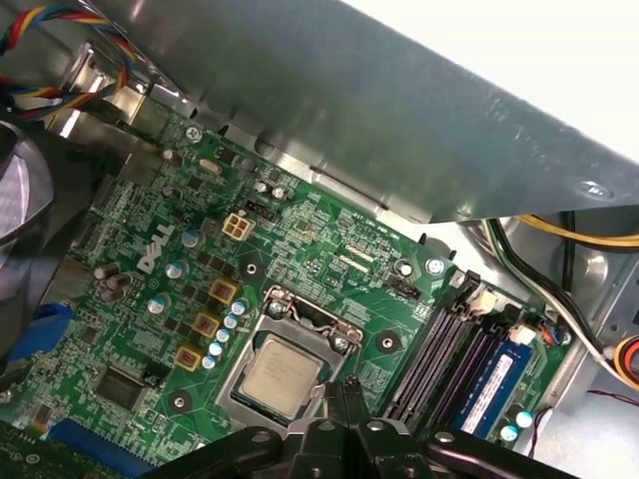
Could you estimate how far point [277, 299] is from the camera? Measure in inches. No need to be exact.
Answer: roughly 8 in
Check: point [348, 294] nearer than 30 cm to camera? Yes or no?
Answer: yes
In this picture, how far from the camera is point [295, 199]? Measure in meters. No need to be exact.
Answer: roughly 0.19 m
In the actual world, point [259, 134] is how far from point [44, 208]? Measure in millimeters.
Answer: roughly 94 mm
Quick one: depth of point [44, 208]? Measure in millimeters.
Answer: roughly 133 mm
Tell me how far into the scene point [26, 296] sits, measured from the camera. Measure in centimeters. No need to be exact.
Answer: roughly 14 cm
